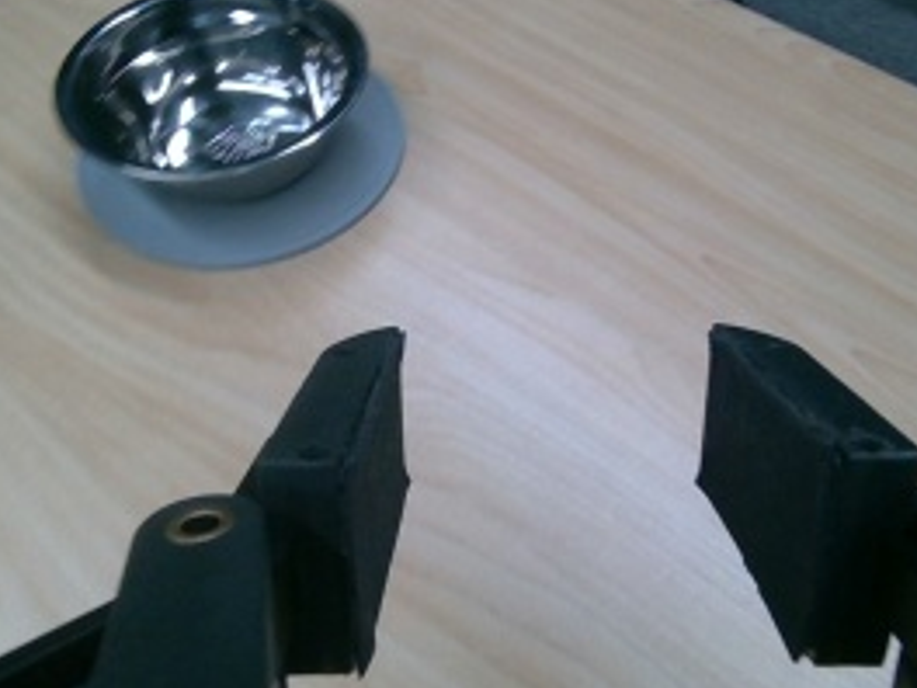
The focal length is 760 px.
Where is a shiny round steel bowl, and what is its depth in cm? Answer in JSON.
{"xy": [213, 78], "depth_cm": 38.0}
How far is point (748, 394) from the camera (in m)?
0.086
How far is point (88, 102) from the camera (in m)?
0.342
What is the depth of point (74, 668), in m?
0.061
